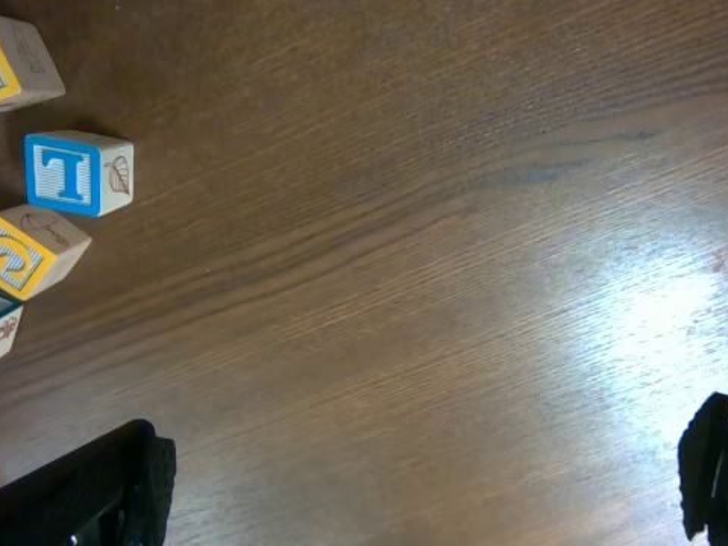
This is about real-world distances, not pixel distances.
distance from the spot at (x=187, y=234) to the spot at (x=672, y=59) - 10.0in.
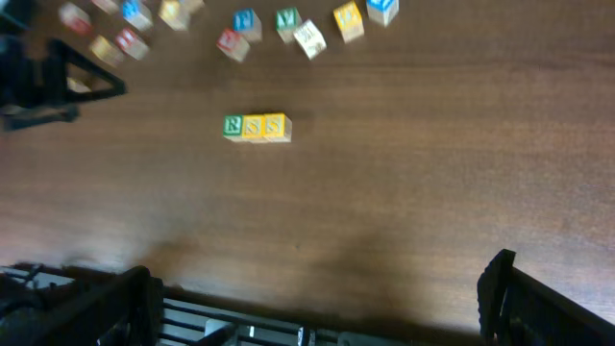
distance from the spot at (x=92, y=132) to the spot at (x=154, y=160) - 6.1in.
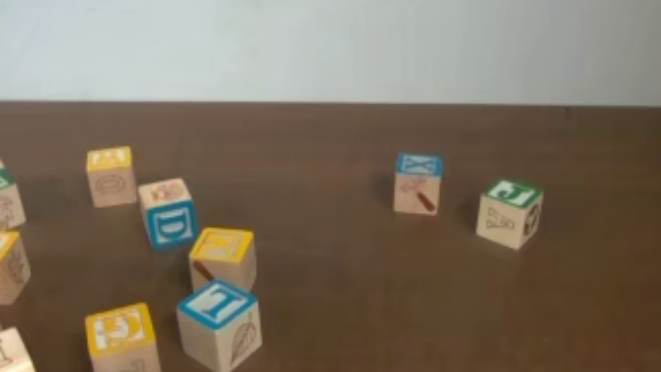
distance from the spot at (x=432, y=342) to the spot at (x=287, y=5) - 14.0in.
